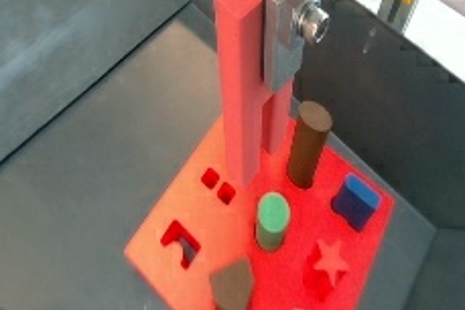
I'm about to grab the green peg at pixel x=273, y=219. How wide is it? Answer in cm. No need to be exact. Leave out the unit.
3
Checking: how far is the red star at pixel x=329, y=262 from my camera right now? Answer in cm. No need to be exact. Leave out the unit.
31
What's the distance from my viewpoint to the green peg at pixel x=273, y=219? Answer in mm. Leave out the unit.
323
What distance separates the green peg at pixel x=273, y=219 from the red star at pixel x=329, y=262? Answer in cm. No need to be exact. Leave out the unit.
6
